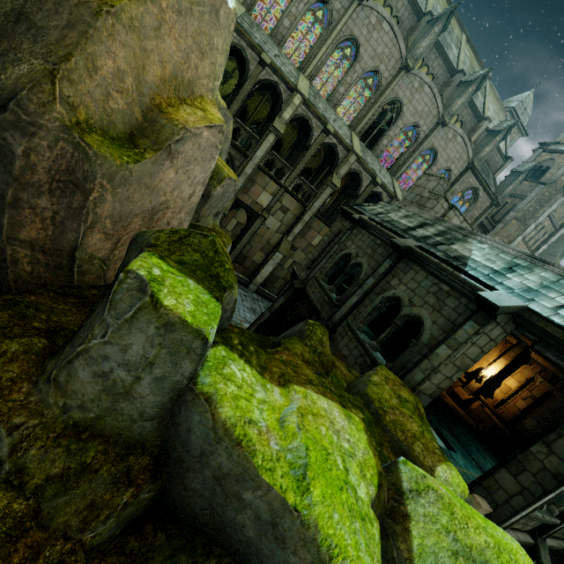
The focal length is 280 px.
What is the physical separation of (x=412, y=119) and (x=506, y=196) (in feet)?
49.5

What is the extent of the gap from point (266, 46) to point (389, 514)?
79.5 ft

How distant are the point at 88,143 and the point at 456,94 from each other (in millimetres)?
31964

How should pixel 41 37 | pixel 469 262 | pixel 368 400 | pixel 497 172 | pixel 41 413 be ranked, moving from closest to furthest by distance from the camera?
pixel 41 413
pixel 41 37
pixel 368 400
pixel 469 262
pixel 497 172

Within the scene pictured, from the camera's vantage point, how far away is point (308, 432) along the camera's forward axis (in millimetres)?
2654

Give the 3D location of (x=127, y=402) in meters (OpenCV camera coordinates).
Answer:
(-1.24, 0.97, 2.27)

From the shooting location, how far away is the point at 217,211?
6.50 m

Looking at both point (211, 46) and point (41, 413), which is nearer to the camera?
point (41, 413)

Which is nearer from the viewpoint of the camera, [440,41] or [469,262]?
[469,262]

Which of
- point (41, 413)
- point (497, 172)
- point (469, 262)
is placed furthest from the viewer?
point (497, 172)

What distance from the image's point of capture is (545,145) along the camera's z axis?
3275 centimetres

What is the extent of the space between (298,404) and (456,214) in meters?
15.4

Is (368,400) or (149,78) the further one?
(368,400)

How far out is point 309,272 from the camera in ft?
47.5

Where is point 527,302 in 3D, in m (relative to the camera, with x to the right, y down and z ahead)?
(5.82, 0.49, 6.68)

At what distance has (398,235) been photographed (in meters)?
11.1

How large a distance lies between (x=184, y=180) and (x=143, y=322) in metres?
2.91

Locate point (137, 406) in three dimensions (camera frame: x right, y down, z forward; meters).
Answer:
(-1.18, 1.02, 2.30)

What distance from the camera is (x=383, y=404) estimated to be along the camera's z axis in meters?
5.49

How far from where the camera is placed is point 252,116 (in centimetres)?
3606

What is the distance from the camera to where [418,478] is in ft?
11.9

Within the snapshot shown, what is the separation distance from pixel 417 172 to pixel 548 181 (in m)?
13.1

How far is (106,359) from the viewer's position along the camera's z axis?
7.18 ft
